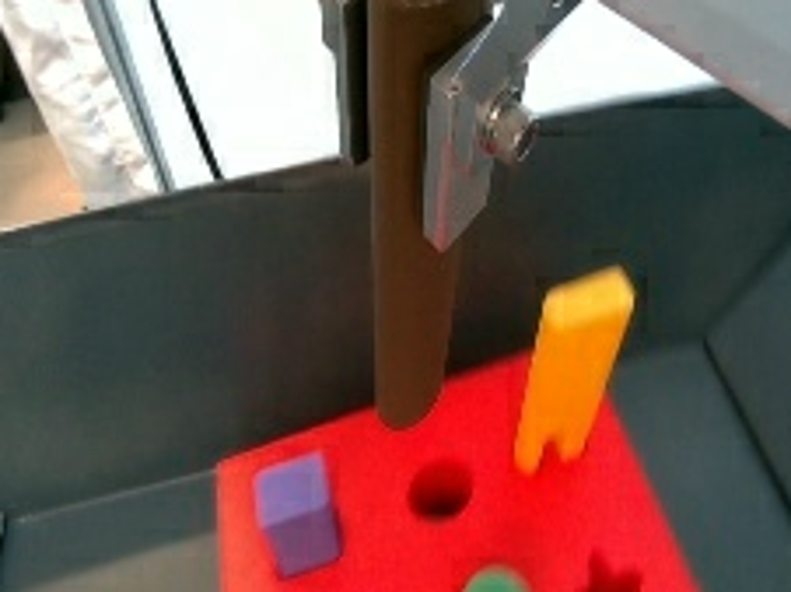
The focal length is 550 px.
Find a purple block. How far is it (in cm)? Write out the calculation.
Pixel: (295, 509)
Edge pixels: (285, 463), (307, 569)
Size in pixels = √((307 − 285)² + (569 − 463)²) = 108 px
Physical size ≈ 5.0 cm
Depth = focal length × physical size / size in pixels = 550 × 5.0 / 108 = 25.5 cm
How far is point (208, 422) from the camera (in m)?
0.349
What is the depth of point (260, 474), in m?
0.256
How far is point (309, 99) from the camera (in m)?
0.360
